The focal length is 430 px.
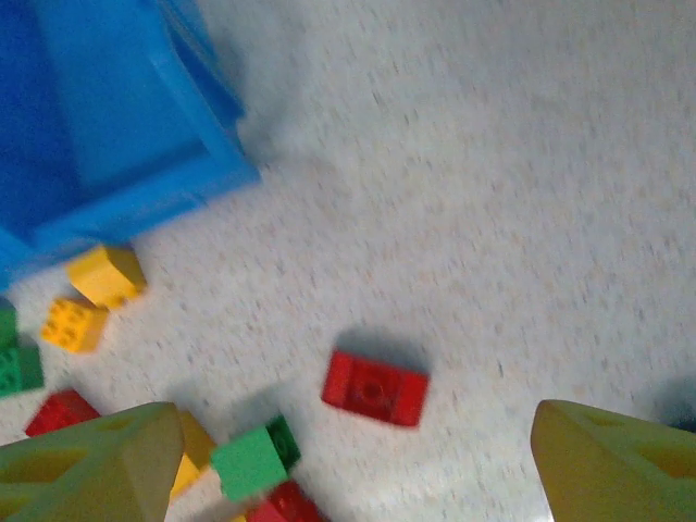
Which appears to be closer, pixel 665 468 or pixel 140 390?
pixel 665 468

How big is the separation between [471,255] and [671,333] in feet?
0.397

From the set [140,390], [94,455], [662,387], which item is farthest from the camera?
[140,390]

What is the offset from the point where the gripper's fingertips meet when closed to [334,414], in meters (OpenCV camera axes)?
(-0.011, 0.060, 0.177)

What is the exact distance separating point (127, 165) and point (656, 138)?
0.354m

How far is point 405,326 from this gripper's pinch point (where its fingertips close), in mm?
179

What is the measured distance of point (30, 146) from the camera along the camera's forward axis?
0.958 feet

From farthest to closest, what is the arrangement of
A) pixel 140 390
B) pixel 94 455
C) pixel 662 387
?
pixel 140 390
pixel 662 387
pixel 94 455

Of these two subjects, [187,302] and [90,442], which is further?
[187,302]

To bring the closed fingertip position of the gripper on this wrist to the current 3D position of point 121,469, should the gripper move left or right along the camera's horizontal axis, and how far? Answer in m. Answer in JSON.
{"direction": "left", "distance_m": 0.040}

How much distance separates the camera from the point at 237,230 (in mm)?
295

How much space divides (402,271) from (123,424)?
0.210 metres

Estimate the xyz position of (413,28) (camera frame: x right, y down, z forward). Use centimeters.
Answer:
(4.4, -16.2, 29.0)

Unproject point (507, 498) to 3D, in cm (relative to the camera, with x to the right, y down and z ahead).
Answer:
(9.3, 13.7, 24.8)

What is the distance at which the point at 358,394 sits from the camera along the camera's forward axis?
0.823ft

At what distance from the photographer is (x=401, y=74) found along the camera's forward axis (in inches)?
11.33

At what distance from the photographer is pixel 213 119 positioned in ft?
0.719

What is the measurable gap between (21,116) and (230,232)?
167 millimetres

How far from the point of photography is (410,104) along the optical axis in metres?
0.284

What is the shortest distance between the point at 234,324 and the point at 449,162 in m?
0.179

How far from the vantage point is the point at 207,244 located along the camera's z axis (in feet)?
0.976

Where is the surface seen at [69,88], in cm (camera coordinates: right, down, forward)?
(-21.8, -13.7, 32.7)

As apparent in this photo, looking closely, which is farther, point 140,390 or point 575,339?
point 140,390

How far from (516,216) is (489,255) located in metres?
0.029

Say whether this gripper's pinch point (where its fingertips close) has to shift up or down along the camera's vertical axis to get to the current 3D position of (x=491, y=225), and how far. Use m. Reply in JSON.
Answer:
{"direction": "up", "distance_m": 0.060}

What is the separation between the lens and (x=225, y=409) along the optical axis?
282mm

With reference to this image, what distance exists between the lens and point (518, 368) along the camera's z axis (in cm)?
25.5
